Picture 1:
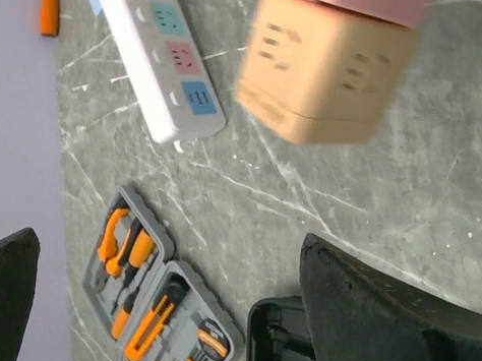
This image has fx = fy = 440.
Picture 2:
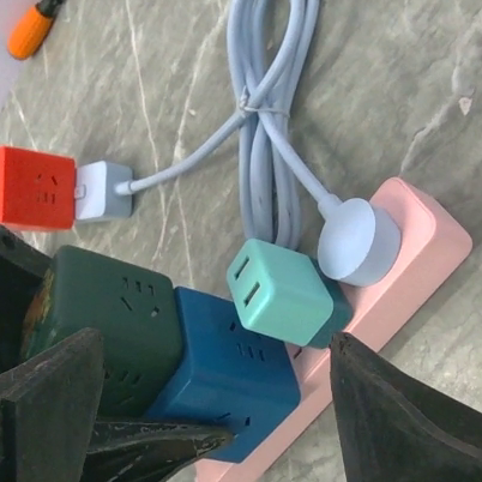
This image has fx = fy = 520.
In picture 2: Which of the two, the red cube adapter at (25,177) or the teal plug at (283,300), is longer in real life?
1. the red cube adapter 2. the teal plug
1. the red cube adapter
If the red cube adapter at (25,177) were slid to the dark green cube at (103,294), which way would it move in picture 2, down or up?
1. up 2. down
2. down
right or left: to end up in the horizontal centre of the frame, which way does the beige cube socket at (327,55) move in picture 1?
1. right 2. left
2. left
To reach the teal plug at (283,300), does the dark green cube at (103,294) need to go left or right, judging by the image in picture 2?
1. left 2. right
2. right
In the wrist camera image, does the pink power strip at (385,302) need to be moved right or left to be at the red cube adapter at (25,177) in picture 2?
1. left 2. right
1. left
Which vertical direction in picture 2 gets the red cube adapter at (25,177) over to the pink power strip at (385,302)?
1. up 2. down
2. down
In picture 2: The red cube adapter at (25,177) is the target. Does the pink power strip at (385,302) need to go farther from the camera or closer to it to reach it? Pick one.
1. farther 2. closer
1. farther
